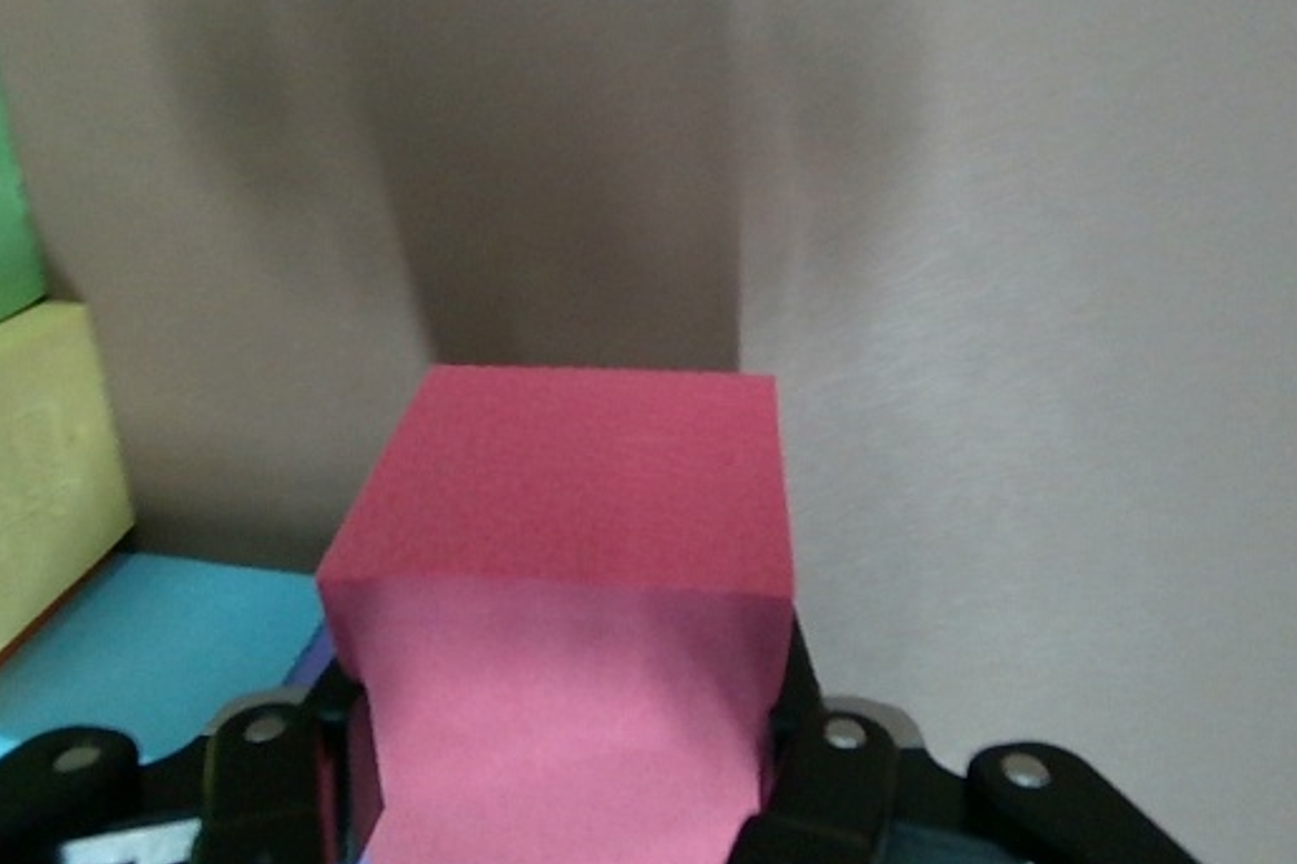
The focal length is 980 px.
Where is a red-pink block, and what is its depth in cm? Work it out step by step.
Location: (555, 578)
Edge pixels: (333, 633), (789, 633)
Apparent size = 789 − 333 = 456 px
True size ≈ 5.6 cm
Distance = focal length × true size / apparent size = 980 × 5.6 / 456 = 12.0 cm
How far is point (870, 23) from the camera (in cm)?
17.8
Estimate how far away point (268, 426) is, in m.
0.225
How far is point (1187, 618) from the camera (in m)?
0.216
